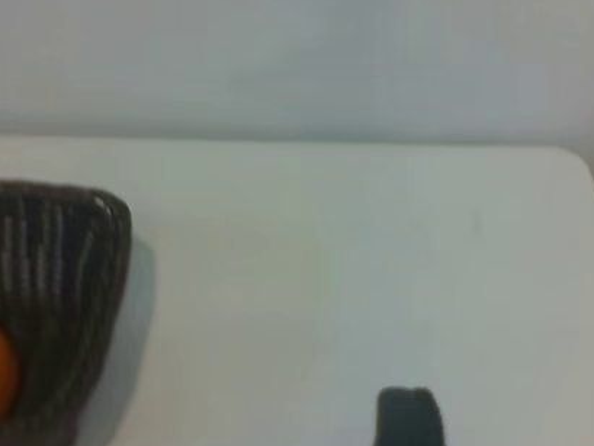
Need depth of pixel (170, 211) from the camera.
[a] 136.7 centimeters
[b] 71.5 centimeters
b

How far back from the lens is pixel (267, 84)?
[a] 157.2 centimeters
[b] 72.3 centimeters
b

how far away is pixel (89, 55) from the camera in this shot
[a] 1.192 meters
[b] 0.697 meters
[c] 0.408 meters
b

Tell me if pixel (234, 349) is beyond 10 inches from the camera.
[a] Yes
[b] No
a

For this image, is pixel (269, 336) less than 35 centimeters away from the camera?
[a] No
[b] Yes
a

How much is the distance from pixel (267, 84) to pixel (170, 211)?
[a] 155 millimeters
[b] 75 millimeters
a

